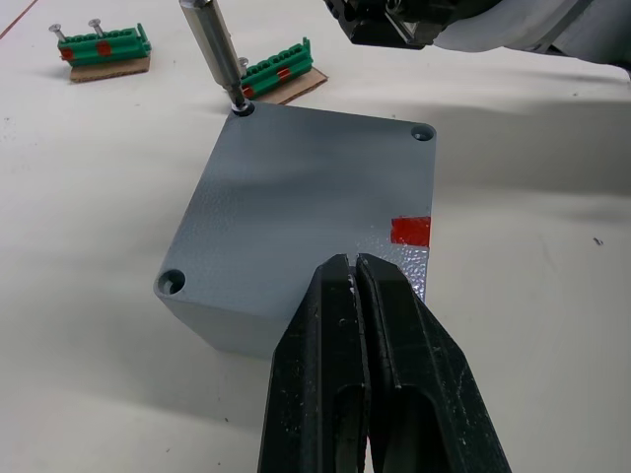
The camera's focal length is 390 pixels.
(1) what's the real distance the spot at 200,186 to the lid at 296,188
Use m.
Solution: 0.029
(2) please estimate depth for the spot at 43,345
Use m.
Solution: 0.147
(3) distance from camera to the lid at 296,188? Use m.
Solution: 0.116
(4) Work out how far the spot at 43,345 is from the spot at 151,63. Use m.
Solution: 0.169
(5) What is the distance between the camera and the spot at 197,222? Use m.
Solution: 0.110
